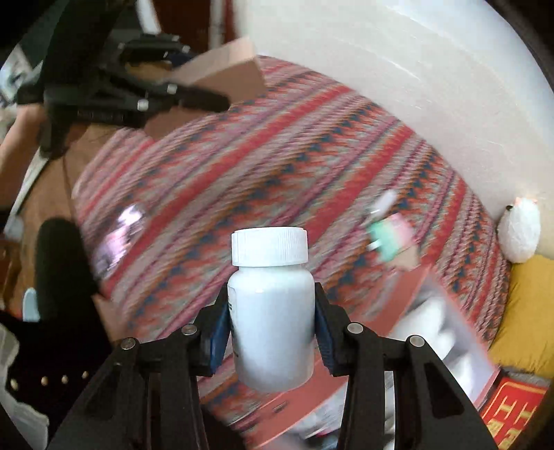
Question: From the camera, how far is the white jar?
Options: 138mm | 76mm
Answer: 76mm

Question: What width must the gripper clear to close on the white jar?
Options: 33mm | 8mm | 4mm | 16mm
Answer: 33mm

